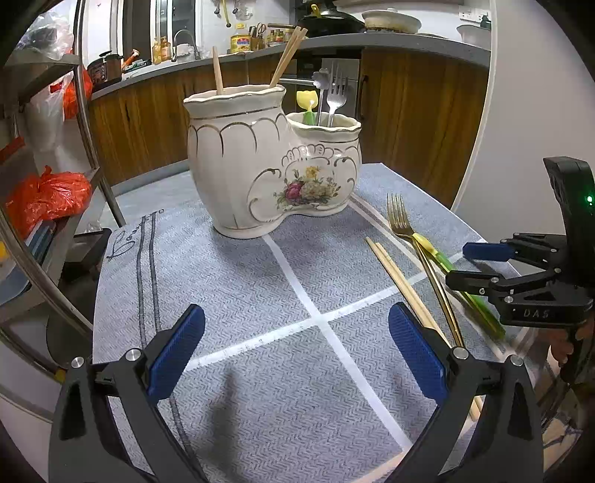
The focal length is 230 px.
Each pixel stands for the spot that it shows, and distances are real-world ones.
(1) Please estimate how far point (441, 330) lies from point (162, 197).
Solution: 1.475 m
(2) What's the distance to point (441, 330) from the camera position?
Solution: 0.142 m
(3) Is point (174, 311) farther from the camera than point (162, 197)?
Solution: no
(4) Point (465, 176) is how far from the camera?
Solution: 0.314 m
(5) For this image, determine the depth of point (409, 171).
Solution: 0.535 m
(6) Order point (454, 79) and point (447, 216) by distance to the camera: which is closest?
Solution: point (447, 216)
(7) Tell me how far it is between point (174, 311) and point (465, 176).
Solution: 0.463 m
